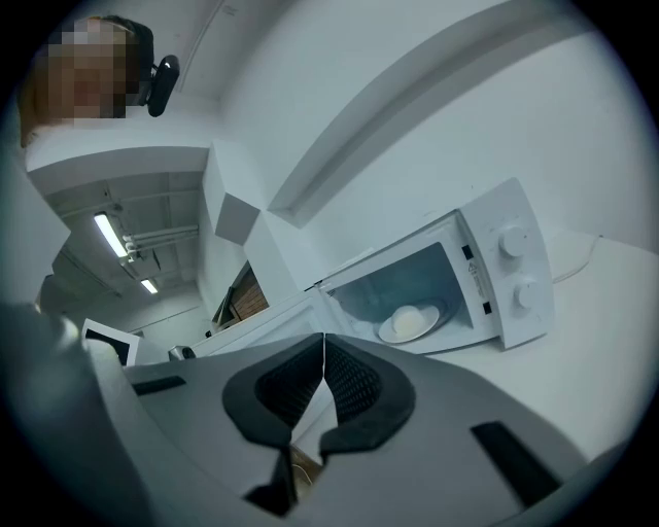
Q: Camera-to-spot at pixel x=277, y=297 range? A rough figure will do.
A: Approx. 87 centimetres
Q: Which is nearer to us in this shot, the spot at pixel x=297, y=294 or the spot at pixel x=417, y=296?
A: The spot at pixel x=297, y=294
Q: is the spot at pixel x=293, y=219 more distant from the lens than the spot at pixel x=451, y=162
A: Yes
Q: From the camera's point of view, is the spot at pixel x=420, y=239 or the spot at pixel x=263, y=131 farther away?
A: The spot at pixel x=263, y=131
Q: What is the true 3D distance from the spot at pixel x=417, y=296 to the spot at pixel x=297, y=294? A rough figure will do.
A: Approx. 41 centimetres
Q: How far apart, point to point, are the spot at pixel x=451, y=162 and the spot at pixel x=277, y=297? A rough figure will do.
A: Approx. 101 centimetres
